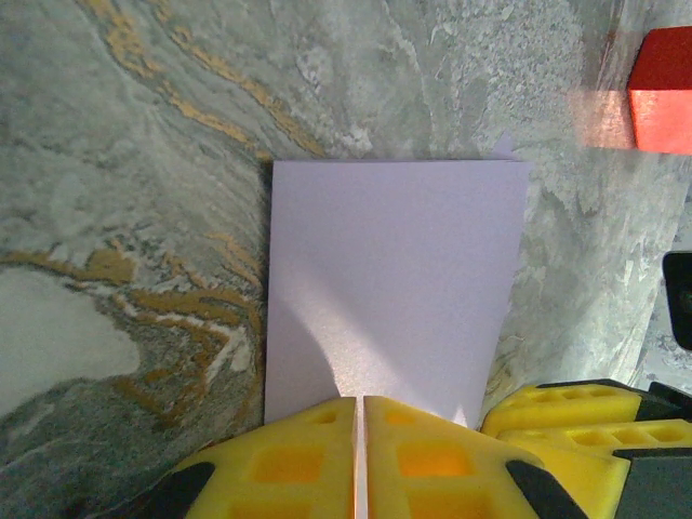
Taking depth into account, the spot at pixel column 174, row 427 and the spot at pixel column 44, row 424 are 0.018 m apart.
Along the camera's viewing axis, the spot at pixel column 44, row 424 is 0.050 m out.
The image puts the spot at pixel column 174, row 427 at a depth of 0.063 m.
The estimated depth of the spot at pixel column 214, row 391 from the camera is 0.067 m.
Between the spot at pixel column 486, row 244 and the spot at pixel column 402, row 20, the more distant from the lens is the spot at pixel column 486, row 244.
